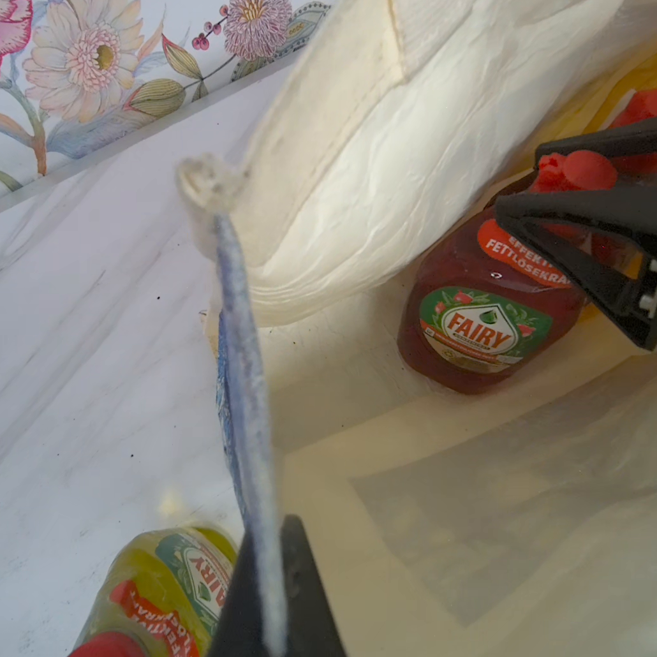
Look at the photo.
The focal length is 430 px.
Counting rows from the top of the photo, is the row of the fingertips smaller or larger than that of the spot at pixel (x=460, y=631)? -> smaller
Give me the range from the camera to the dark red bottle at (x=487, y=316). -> approximately 235 mm
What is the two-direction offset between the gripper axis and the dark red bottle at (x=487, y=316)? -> right: 114 mm, down: 25 mm
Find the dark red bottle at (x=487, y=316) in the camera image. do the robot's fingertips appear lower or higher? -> lower
